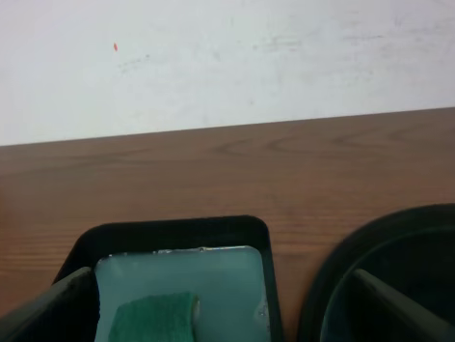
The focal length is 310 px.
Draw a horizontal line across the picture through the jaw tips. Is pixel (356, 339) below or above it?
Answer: below
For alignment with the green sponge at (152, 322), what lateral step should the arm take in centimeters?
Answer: 5.2 cm left
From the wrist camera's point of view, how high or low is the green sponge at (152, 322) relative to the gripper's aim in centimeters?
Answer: 13.3 cm down
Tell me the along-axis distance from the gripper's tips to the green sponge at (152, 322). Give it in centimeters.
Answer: 9.3 cm
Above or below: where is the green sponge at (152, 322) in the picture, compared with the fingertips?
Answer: below
